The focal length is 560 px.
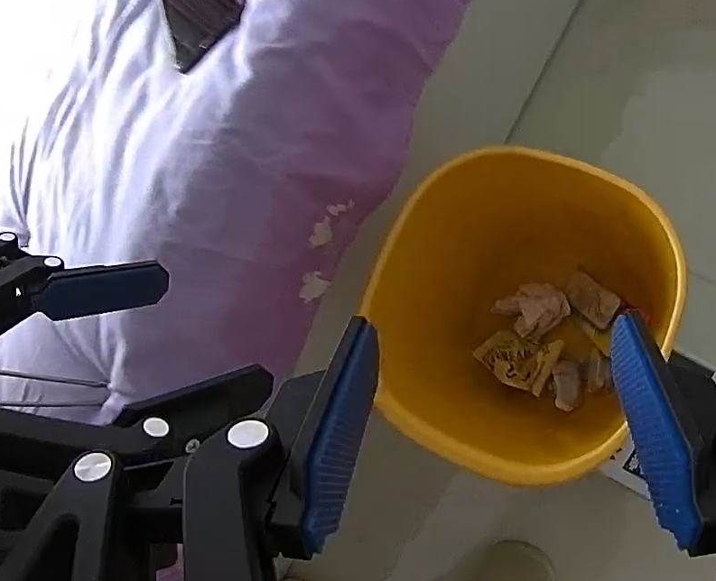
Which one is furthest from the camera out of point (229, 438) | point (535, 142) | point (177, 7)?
point (535, 142)

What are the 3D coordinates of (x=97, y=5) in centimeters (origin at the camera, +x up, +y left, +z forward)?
(29.8, 32.1, 53.1)

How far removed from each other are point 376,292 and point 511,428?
17.3cm

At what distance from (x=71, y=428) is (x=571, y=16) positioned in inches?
34.53

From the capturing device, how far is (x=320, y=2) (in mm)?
352

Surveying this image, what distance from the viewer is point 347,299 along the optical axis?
53.5 cm

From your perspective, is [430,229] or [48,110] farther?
[48,110]

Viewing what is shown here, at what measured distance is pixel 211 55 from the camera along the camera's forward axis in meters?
0.383

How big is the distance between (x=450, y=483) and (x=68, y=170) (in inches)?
23.74

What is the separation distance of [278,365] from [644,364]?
38.5 centimetres

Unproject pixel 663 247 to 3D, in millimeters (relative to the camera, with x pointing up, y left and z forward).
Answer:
(24, -206, 337)

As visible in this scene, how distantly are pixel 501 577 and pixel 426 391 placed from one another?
1.247 feet

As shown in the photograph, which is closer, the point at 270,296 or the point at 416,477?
the point at 270,296

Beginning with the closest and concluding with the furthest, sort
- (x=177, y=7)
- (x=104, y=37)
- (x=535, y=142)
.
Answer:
1. (x=177, y=7)
2. (x=104, y=37)
3. (x=535, y=142)

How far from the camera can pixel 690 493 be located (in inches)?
2.56

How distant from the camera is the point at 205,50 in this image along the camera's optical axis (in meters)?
0.390

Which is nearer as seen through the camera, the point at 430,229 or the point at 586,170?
the point at 586,170

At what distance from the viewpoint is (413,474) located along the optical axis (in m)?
0.766

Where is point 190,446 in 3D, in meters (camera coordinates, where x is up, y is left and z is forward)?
(-0.043, 0.047, 0.143)

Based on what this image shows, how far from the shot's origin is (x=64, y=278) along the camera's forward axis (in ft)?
0.609

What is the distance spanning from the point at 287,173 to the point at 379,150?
3.10 inches

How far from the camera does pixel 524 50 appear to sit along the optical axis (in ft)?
2.225

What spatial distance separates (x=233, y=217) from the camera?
0.380 metres
